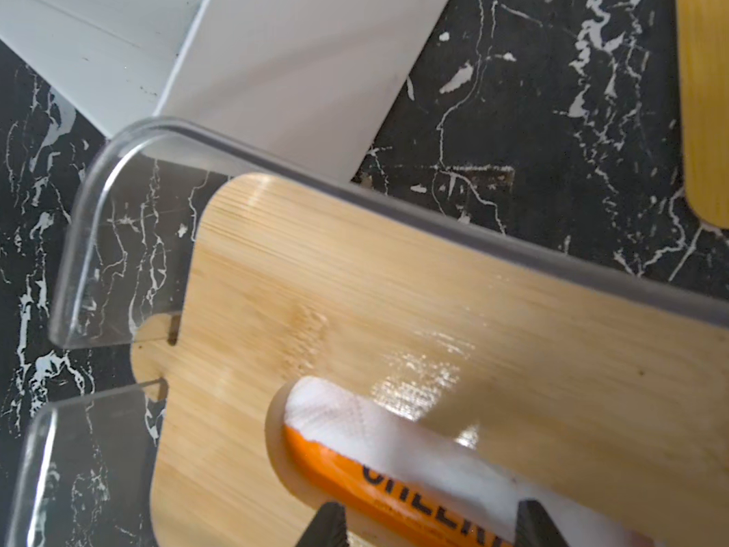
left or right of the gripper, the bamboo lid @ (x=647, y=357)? Right for the bamboo lid @ (x=647, y=357).
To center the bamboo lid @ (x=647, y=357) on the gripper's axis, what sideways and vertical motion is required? Move the gripper 1.5 inches to the right and 1.4 inches up.
